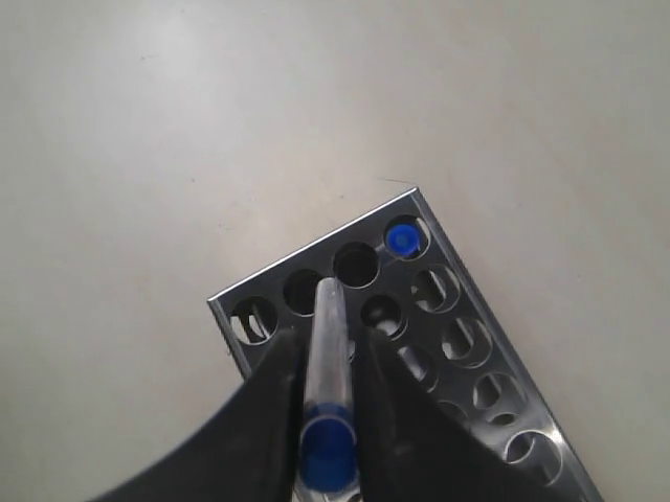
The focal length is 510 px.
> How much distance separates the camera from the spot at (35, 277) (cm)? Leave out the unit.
32.8
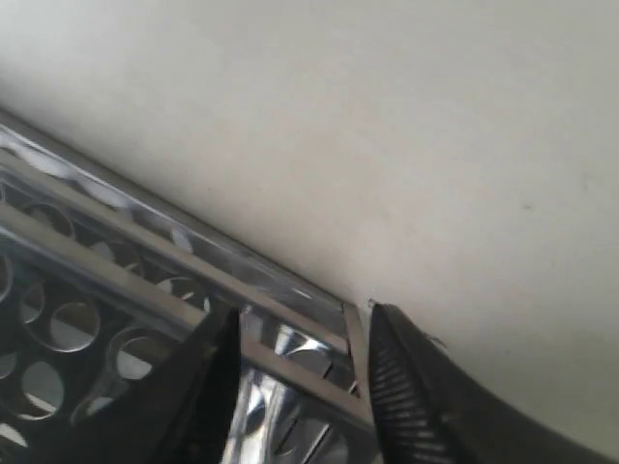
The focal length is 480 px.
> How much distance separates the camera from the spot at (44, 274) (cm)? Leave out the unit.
12.8
